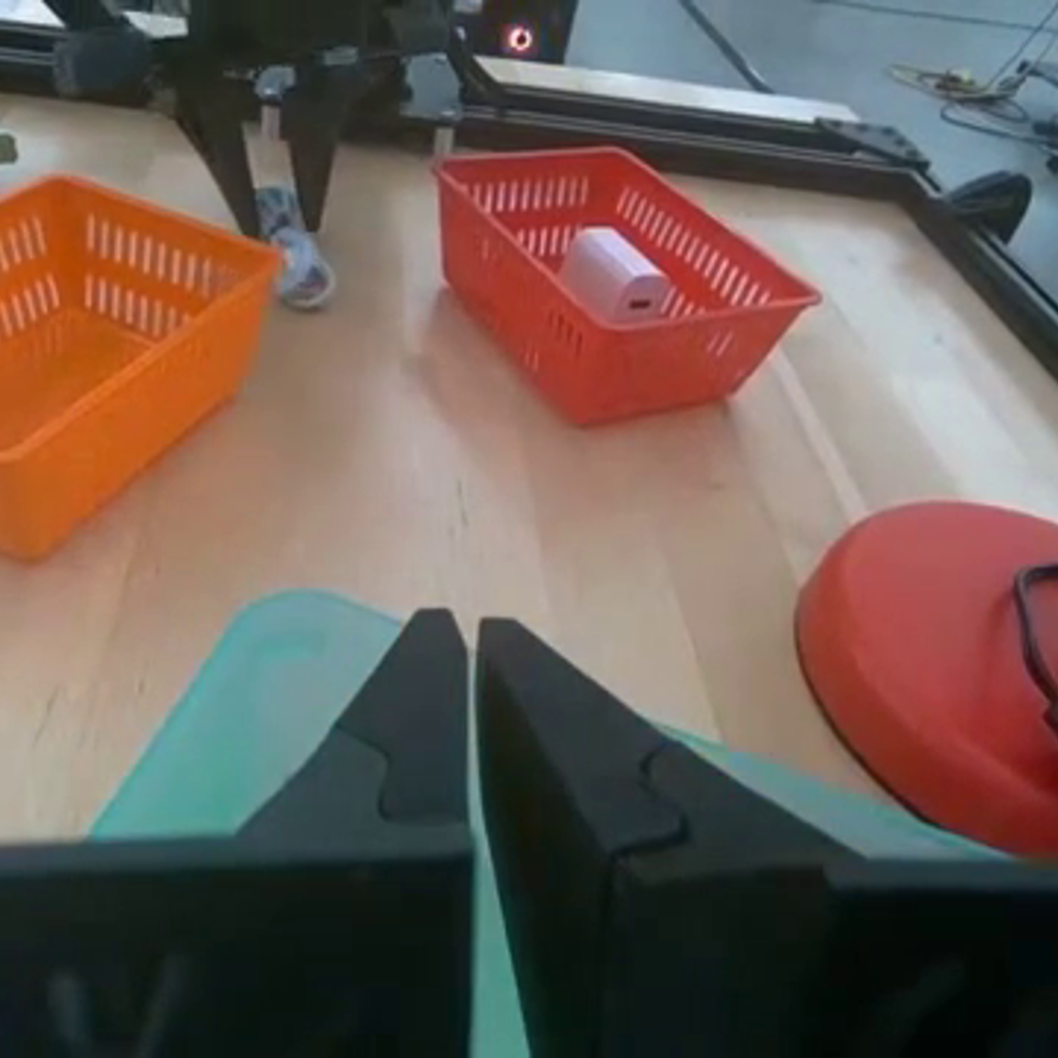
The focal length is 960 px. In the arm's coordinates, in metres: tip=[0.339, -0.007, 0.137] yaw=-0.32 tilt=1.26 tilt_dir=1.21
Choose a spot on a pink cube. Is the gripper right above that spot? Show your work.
Pink cube: pixel (609, 277)
Where the gripper would land: below the picture
Error right in the picture ≈ 0.092 m
Error up in the picture ≈ 0.322 m
Picture right, in the arm's axes = (cos(yaw), sin(yaw)) = (cos(-0.32), sin(-0.32)) = (0.949, -0.315)
Picture up, in the arm's axes = (-sin(yaw), cos(yaw)) = (0.315, 0.949)
Move = error right × picture right + error up × picture up = 0.092 × (0.949, -0.315) + 0.322 × (0.315, 0.949) = (0.189, 0.277) m
Goal = tip + move = (0.339, -0.007) + (0.189, 0.277) = (0.528, 0.270) m
Length of the move = √(0.189² + 0.277²) = 0.335 m
Lined up (within 0.02 m)? 0.335 ≥ 0.02, so no
